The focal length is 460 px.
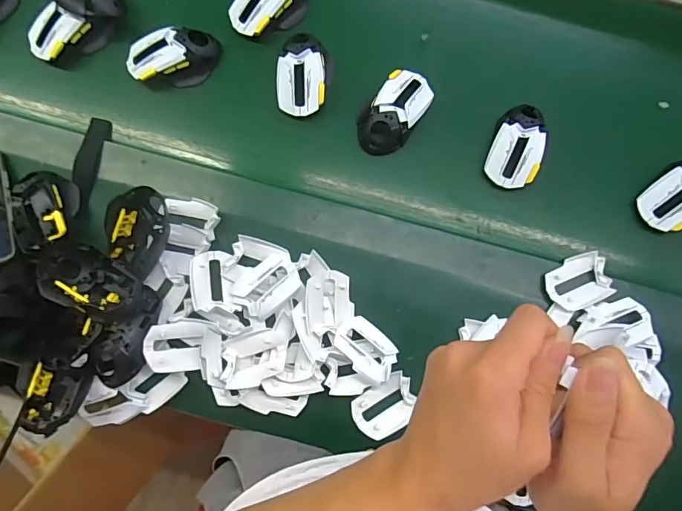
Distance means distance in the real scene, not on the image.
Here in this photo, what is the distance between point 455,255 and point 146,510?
111.1 centimetres

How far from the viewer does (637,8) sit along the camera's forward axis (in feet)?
2.093

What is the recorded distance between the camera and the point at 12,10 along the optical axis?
24.38 inches

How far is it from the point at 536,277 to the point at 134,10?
0.633m

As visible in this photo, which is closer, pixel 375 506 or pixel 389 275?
pixel 375 506

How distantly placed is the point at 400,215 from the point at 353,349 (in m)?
0.181

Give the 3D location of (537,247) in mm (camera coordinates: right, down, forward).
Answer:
(249, -10, 584)

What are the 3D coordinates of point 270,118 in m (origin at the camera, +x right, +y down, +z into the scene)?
(-0.092, -0.180, 0.604)

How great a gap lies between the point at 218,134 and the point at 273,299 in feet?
0.766

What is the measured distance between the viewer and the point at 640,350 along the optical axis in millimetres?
546

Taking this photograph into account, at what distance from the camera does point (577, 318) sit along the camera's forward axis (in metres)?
0.559

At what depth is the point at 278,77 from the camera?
0.595 m

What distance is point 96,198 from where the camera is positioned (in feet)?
1.927

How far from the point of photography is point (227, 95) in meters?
0.606

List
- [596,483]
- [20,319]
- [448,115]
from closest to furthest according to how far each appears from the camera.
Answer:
1. [596,483]
2. [20,319]
3. [448,115]

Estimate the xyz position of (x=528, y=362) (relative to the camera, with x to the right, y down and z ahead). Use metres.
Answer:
(0.093, 0.053, 0.229)

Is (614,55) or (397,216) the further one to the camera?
(614,55)

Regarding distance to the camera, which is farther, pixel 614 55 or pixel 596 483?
pixel 614 55

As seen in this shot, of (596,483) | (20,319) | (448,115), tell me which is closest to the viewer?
(596,483)

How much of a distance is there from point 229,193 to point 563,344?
0.457 meters

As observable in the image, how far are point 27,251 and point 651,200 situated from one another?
76.7 centimetres

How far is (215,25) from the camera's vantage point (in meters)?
0.616

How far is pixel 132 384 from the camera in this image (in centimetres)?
55.7
